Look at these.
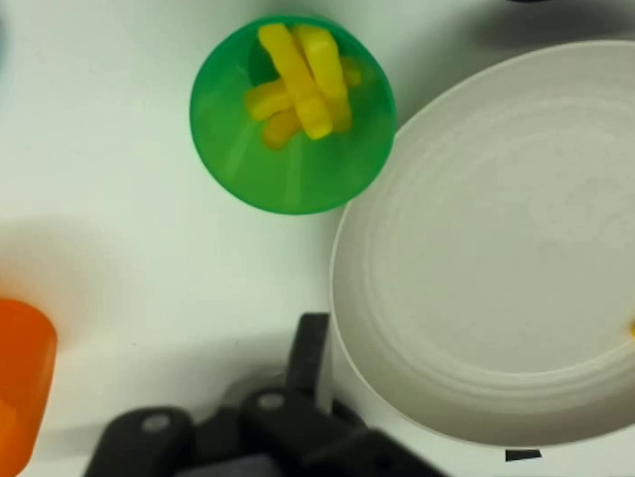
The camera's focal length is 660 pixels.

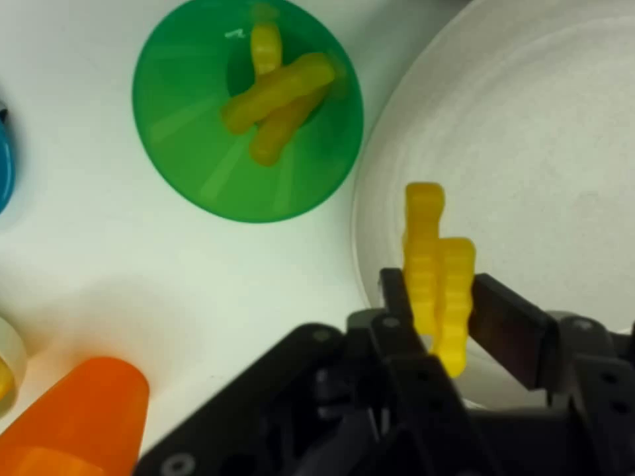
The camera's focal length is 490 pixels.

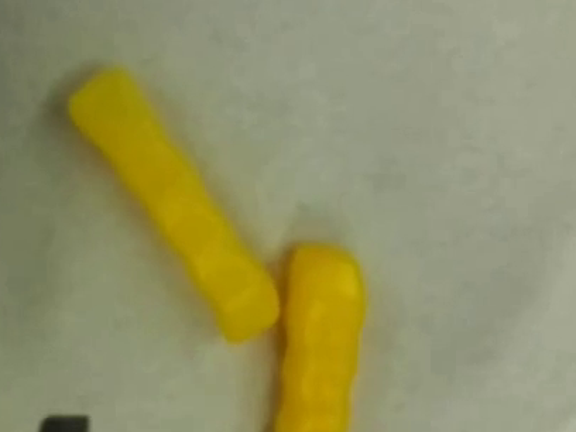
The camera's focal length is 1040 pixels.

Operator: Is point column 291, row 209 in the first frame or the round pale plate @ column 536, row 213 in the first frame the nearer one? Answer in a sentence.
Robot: From the camera's viewpoint, the closer of point column 291, row 209 in the first frame and the round pale plate @ column 536, row 213 in the first frame is point column 291, row 209 in the first frame.
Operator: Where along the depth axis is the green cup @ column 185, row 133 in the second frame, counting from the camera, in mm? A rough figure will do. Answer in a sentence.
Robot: The green cup @ column 185, row 133 in the second frame sits 184 mm from the camera.
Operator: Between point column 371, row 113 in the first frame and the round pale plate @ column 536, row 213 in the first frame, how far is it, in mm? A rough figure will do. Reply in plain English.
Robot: Straight-line distance, the round pale plate @ column 536, row 213 in the first frame to point column 371, row 113 in the first frame: 126 mm.
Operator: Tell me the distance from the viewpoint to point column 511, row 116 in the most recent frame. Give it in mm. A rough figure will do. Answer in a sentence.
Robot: The depth of point column 511, row 116 in the most recent frame is 193 mm.
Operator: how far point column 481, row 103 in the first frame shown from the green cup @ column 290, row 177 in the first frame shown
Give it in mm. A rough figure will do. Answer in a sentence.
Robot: The straight-line distance between point column 481, row 103 in the first frame shown and the green cup @ column 290, row 177 in the first frame shown is 104 mm.
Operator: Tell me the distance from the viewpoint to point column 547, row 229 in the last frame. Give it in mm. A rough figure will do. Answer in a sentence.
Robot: The distance between the camera and point column 547, row 229 in the last frame comes out to 199 mm.
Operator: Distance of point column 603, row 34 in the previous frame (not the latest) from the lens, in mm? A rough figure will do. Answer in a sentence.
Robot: Relative to the camera, point column 603, row 34 in the previous frame (not the latest) sits at a depth of 210 mm.
